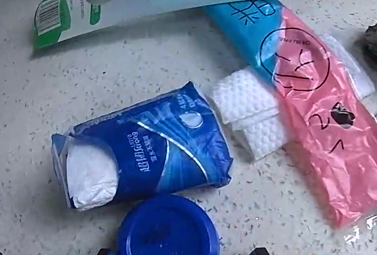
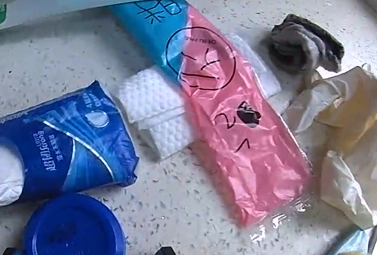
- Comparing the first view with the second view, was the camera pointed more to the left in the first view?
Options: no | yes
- yes
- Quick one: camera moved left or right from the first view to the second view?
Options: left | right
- right
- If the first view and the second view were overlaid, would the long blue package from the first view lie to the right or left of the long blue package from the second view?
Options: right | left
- right
